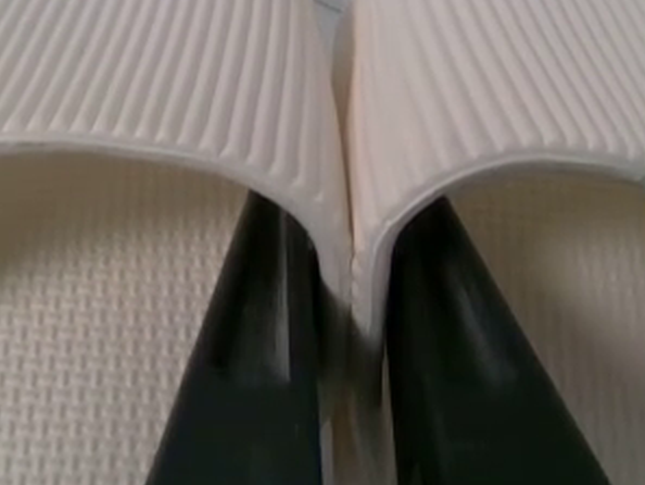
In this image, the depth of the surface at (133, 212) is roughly 20.9cm.
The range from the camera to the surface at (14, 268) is 20.0cm.
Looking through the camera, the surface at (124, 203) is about 20.9cm away.
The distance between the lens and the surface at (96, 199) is 20.8cm.
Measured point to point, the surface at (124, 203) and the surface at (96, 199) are 0.8cm apart.
